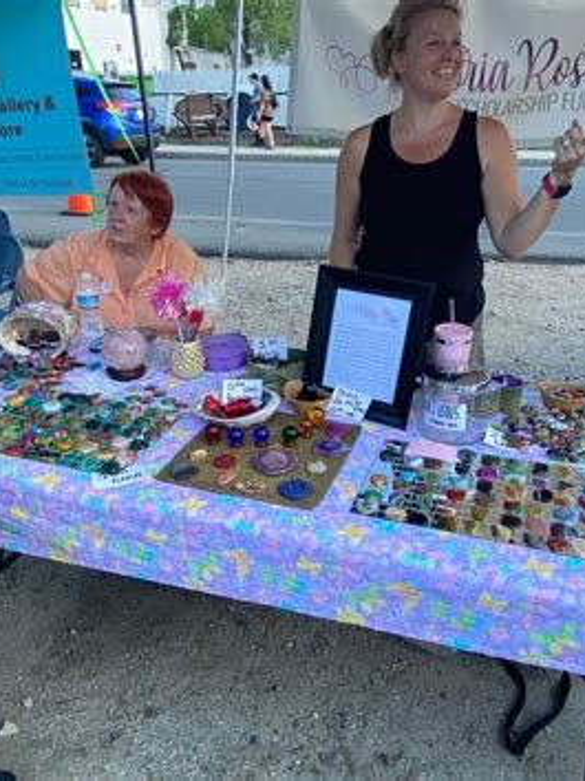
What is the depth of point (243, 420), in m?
1.60
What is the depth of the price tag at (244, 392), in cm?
167.3
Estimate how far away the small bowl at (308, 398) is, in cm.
167.3
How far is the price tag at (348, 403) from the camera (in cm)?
163.1
